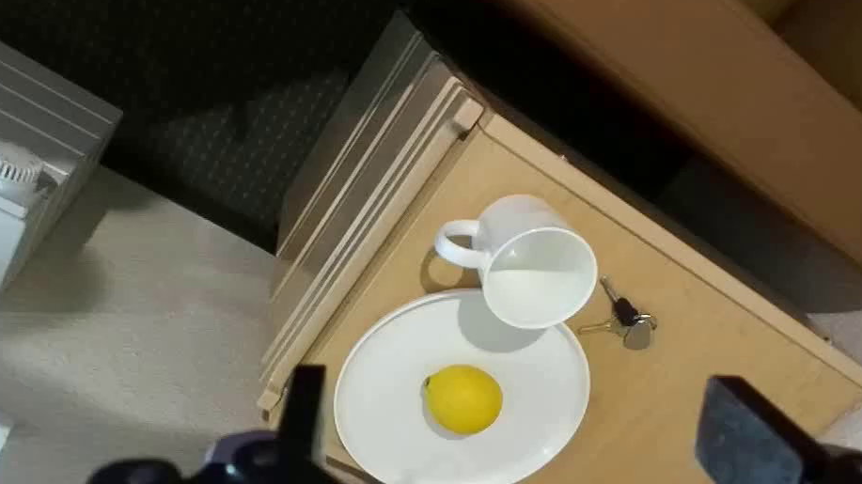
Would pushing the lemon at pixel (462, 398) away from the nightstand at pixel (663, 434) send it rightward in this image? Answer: no
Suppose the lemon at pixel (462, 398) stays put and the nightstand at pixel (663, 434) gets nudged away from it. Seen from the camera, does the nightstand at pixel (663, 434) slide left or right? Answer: right
